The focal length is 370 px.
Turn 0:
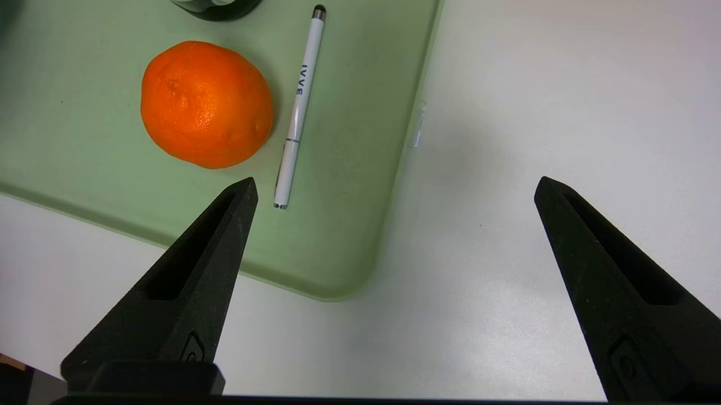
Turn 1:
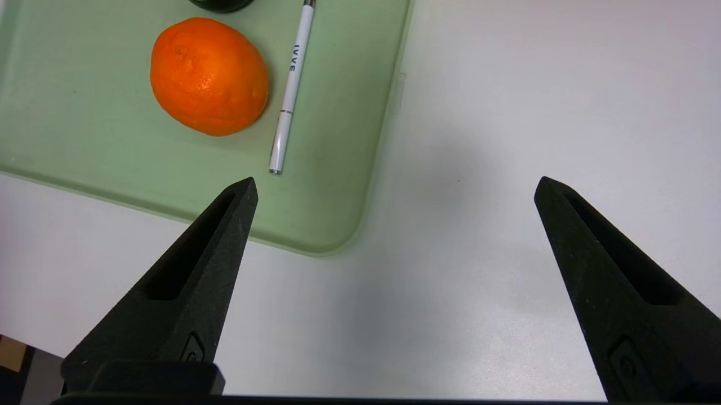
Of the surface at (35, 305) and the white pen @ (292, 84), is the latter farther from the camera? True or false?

false

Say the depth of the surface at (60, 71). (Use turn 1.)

332 mm

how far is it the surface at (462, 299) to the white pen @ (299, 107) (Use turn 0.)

165 mm

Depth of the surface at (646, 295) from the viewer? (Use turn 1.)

75 mm

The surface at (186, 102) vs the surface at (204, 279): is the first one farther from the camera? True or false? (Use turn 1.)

true

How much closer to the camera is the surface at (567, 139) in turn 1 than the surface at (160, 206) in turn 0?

43 mm

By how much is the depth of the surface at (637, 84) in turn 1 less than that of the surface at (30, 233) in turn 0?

81 mm

